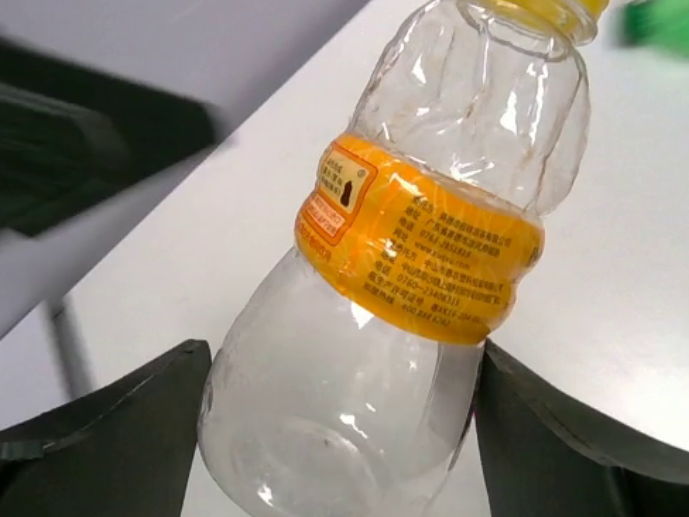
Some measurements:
Give the pixel coordinates of a yellow-capped bottle. Answer: <421, 257>
Is it the spot at <148, 399> or the spot at <329, 4> that's closer to the camera? Reply in plain English. Answer: Going with the spot at <148, 399>.
What is the direct line distance between the spot at <425, 189> and the spot at <316, 242>? Reply in plain English. Answer: Straight line: 0.025 m.
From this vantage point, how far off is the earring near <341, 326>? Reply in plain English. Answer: The camera can't see the earring from here.
